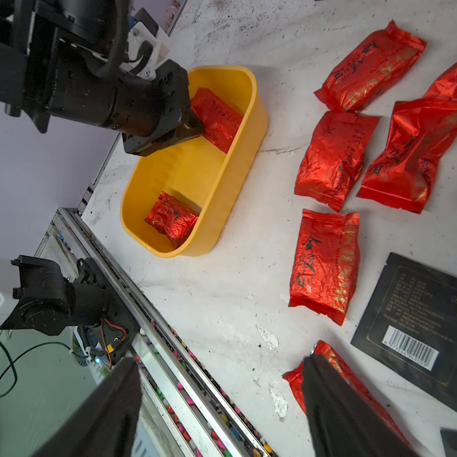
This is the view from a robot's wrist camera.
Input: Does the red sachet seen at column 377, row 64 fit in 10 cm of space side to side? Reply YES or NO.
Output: YES.
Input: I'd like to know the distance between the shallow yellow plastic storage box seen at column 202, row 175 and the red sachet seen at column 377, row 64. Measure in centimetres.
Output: That's roughly 24.6 cm.
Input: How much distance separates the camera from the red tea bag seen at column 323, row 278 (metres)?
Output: Estimated at 0.244 m.
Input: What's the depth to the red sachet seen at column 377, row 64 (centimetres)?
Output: 26.6 cm or so.
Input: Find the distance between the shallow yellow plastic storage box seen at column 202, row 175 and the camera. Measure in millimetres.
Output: I'd say 395 mm.
